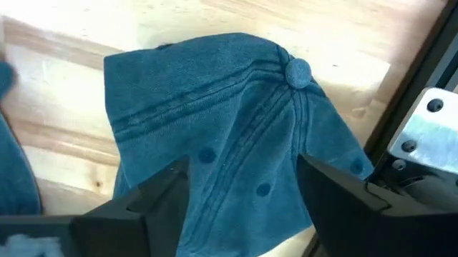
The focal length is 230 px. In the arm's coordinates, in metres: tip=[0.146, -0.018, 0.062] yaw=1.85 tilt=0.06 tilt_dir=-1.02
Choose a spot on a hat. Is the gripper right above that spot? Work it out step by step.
Hat: at (222, 135)
Going straight down, the gripper lands at: (248, 136)
Gap right in the picture ≈ -0.015 m
Gap up in the picture ≈ 0.002 m
Picture right, in the arm's axes = (cos(yaw), sin(yaw)) = (cos(1.85), sin(1.85)) = (-0.276, 0.961)
Picture up, in the arm's axes = (-sin(yaw), cos(yaw)) = (-0.961, -0.276)
Move = gap right × picture right + gap up × picture up = -0.015 × (-0.276, 0.961) + 0.002 × (-0.961, -0.276) = (0.002, -0.015) m
New position = tip + move = (0.146, -0.018) + (0.002, -0.015) = (0.148, -0.033) m
Length of the move = √(0.002² + (-0.015)²) = 0.015 m
Lined up (within 0.02 m)? 0.015 < 0.02, so yes
